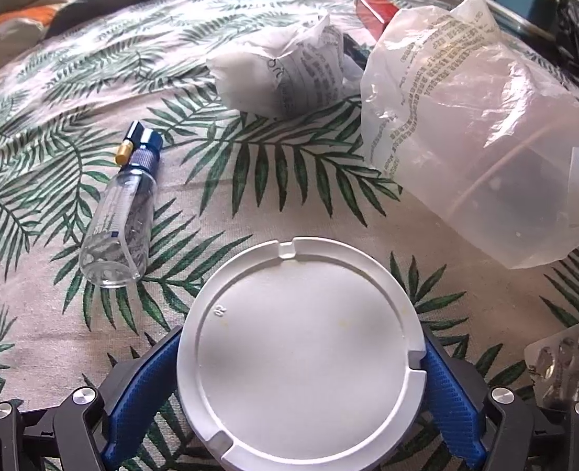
[request] How much distance separates the camera from the spot at (250,243) (inches)? Return JSON.
[reply] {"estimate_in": 5.5}
[request] Could you check if the spot at (227,125) is closer to the camera than 3.4 inches? Return JSON.
[reply] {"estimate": false}
[request] What is the distance between the camera and the spot at (540,207) (inches)? Return JSON.
[reply] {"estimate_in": 3.2}
[request] Between the spot at (475,92) and the spot at (549,294), which is further from where the shot was taken? Return JSON.
[reply] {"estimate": "spot at (549,294)"}
[request] distance camera the spot at (411,21)
Measure in inches. Return JSON.
[reply] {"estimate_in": 4.4}
[request] Say the depth of the spot at (294,297). Measure in inches. Return JSON.
[reply] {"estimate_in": 4.0}
